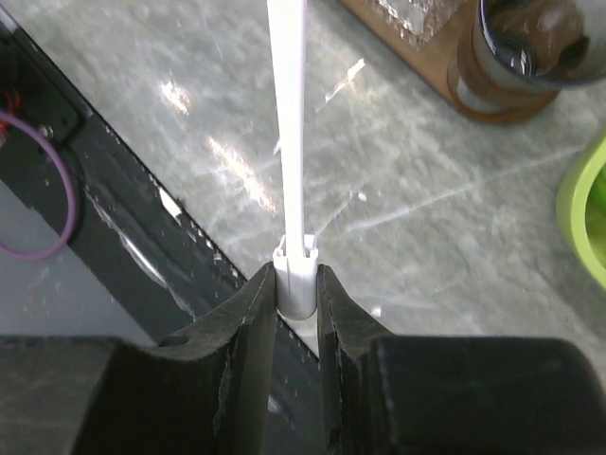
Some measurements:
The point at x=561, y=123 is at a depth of 303 mm.
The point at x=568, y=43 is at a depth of 227 mm.
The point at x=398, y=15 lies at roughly 270 mm from the camera.
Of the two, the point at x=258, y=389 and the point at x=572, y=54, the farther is the point at x=572, y=54.
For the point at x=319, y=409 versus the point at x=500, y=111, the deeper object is the point at x=319, y=409.
